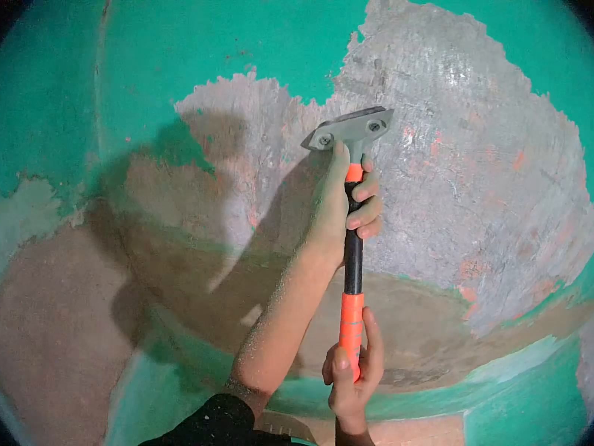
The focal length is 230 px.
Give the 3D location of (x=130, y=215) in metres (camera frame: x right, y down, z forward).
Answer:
(-0.368, -0.021, 0.407)

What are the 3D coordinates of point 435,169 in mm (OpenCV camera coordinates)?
(191, -76, 267)

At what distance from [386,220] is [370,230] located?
0.117 m

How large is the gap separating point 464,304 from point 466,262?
0.473 ft

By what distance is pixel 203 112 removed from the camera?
10.78 inches

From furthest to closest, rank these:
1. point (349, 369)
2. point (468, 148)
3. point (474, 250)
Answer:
point (474, 250), point (468, 148), point (349, 369)

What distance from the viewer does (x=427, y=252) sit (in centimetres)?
34.5

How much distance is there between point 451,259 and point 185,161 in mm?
485

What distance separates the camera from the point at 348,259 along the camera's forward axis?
0.234 meters

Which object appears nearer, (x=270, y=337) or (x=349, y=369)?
(x=349, y=369)

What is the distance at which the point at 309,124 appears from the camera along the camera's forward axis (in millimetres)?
270

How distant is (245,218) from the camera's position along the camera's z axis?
36.7 cm

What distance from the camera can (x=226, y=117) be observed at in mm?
276

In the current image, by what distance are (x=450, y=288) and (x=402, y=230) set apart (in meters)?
0.196

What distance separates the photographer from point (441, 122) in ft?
0.755

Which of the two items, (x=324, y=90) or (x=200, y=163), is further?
(x=200, y=163)

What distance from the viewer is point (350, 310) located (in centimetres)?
22.6

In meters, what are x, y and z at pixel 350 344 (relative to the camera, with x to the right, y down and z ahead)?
(0.058, 0.131, 0.219)

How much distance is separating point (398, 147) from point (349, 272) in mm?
172

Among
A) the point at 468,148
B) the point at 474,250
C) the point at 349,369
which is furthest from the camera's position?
the point at 474,250

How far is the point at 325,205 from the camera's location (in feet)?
0.723

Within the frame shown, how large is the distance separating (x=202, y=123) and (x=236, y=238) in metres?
0.204

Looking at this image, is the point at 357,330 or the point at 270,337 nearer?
the point at 357,330
